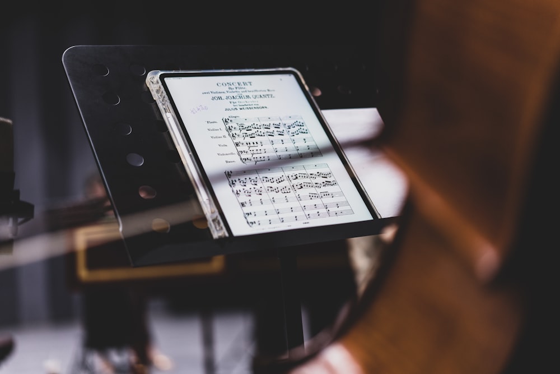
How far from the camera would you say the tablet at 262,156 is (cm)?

108.2

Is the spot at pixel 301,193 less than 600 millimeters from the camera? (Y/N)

N

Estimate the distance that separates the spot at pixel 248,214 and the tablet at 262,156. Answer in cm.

9.1

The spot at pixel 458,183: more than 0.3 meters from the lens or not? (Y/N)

Y

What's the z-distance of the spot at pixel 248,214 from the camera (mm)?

1029

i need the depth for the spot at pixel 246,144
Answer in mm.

1087

